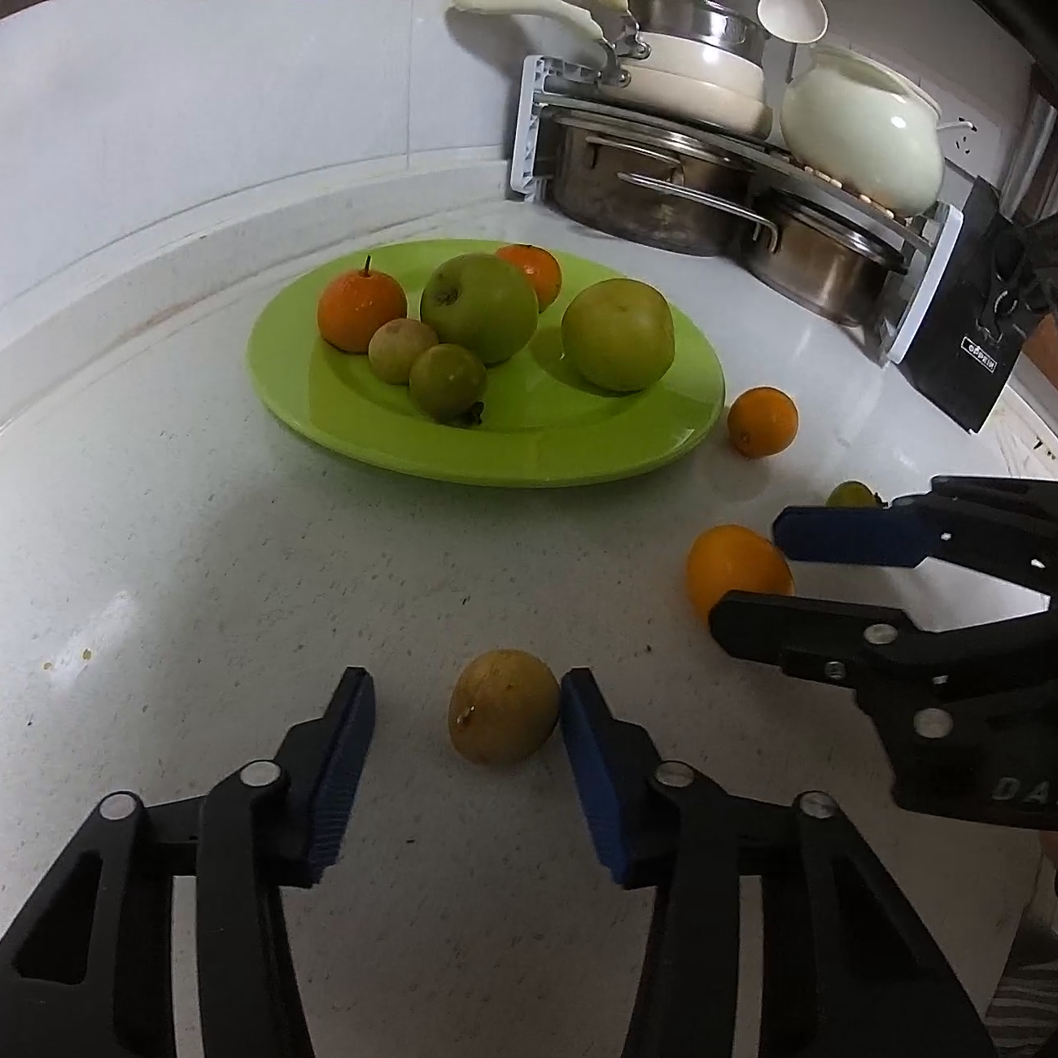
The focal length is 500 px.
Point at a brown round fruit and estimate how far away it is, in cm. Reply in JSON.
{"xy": [505, 692], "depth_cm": 10.7}
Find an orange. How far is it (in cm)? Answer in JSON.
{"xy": [763, 417], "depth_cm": 17.9}
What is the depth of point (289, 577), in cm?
14.8
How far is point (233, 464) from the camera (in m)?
0.176
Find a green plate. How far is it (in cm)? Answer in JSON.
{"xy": [546, 427], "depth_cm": 18.7}
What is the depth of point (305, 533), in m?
0.158
